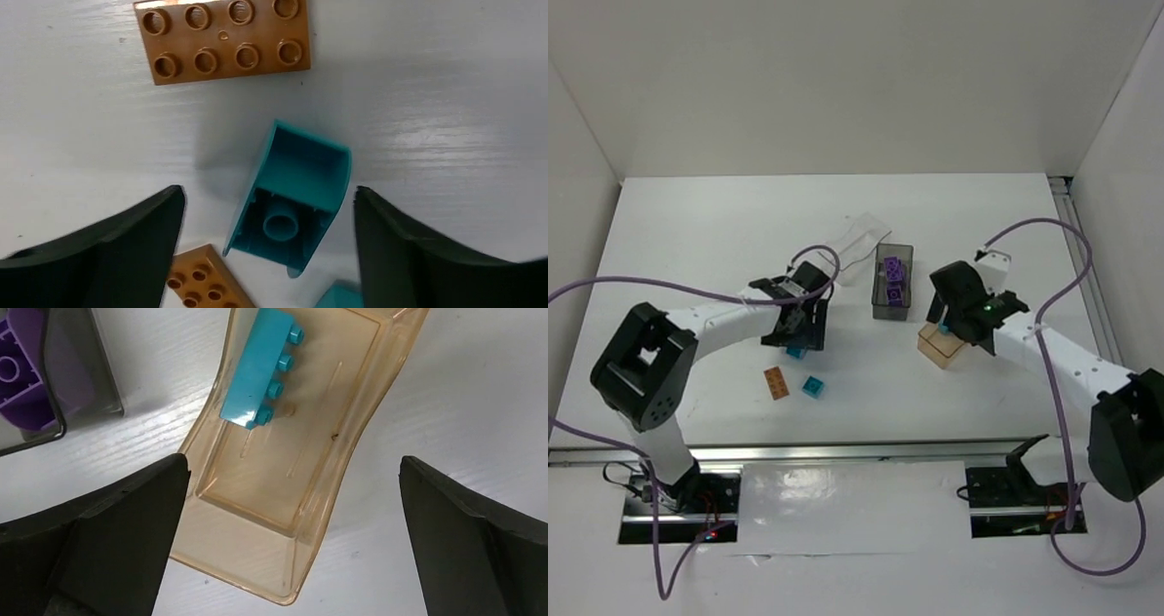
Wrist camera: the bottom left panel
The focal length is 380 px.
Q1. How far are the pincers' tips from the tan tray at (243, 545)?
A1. 10.4 centimeters

